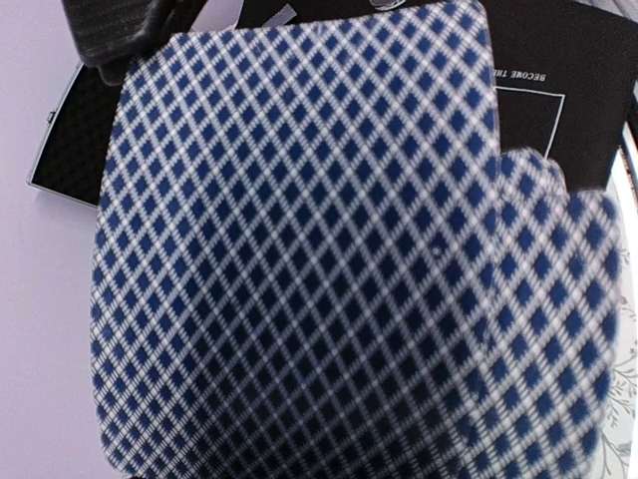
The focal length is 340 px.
Camera distance of the point at 128,76 in mm? Roughly is fine.
=> From where the picture was taken, the point at 128,76 is about 52 mm away.
Camera distance of the point at 73,168 in mm? Roughly is fine.
=> From where the picture was taken, the point at 73,168 is about 413 mm away.
Camera distance of the point at 33,326 in mm? Roughly is fine.
=> From where the picture was taken, the point at 33,326 is about 397 mm away.
Camera distance of the point at 213,25 in mm? Roughly is fine.
=> From where the picture was taken, the point at 213,25 is about 706 mm away.
